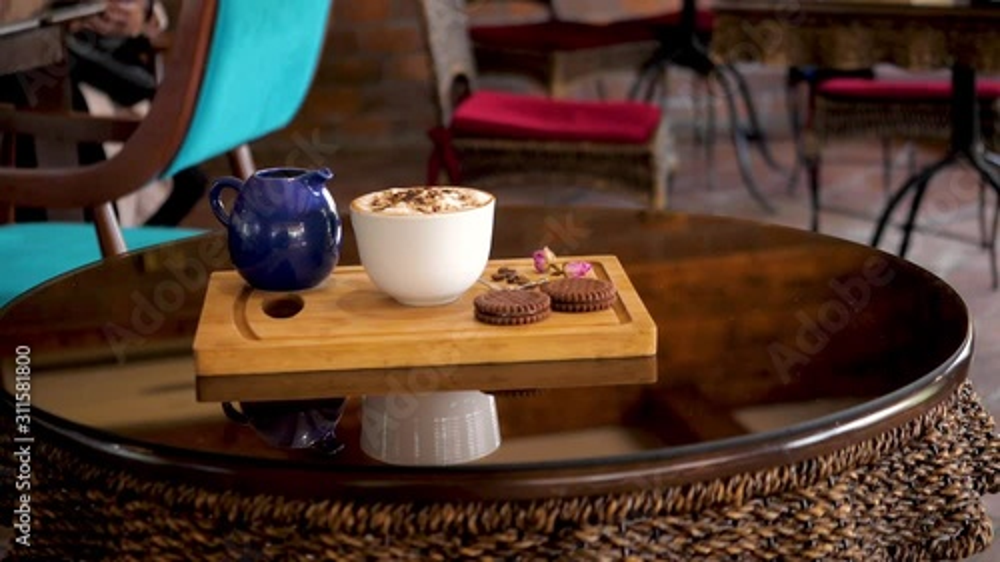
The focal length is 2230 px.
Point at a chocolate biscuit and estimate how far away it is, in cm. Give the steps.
Pixel: (513, 307)
Opposite edges: (477, 309), (549, 307)
Size in pixels = √((549 - 477)² + (309 - 307)²) = 72 px
Physical size ≈ 5.3 cm
Distance from the camera = focal length · physical size / size in pixels = 2230 · 5.3 / 72 = 164.2 cm
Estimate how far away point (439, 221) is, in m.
1.654
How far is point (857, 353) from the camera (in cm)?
164.1
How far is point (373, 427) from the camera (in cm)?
151.4
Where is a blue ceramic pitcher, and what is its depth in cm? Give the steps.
Pixel: (281, 227)
Opposite edges: (235, 179), (323, 279)
Size in pixels = √((323 - 235)² + (279 - 179)²) = 133 px
Physical size ≈ 10.5 cm
Distance from the camera = focal length · physical size / size in pixels = 2230 · 10.5 / 133 = 176.1 cm
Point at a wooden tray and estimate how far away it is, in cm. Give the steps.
Pixel: (407, 341)
Opposite edges: (195, 341), (655, 341)
Size in pixels = 655 - 195 = 460 px
Physical size ≈ 33.2 cm
Distance from the camera = focal length · physical size / size in pixels = 2230 · 33.2 / 460 = 160.9 cm
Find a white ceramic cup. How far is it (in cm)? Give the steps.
Pixel: (425, 249)
Opposite edges: (359, 251), (491, 245)
Size in pixels = √((491 - 359)² + (251 - 245)²) = 132 px
Physical size ≈ 9.9 cm
Distance from the camera = focal length · physical size / size in pixels = 2230 · 9.9 / 132 = 167.2 cm
